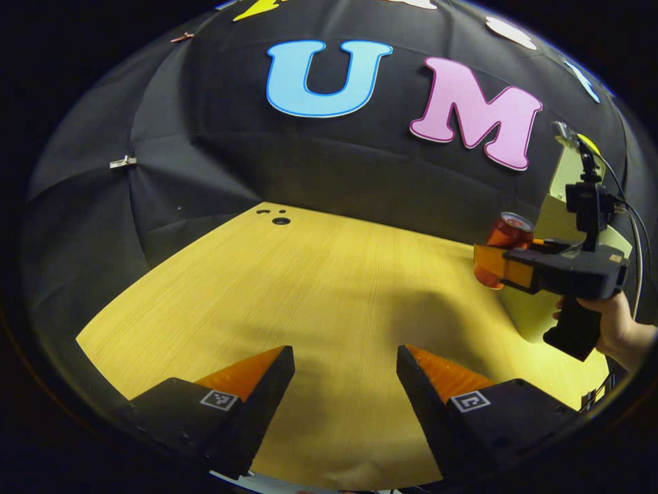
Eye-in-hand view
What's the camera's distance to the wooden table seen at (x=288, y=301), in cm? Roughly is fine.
35 cm, roughly.
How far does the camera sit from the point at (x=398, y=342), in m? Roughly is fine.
Close to 0.29 m.
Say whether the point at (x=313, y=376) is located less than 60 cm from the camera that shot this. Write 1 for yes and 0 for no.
1
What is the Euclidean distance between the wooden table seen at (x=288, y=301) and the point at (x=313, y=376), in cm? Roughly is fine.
Straight line: 15 cm.
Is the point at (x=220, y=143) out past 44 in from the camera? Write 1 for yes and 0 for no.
0
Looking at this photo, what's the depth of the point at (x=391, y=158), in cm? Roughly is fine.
It's roughly 52 cm from the lens.
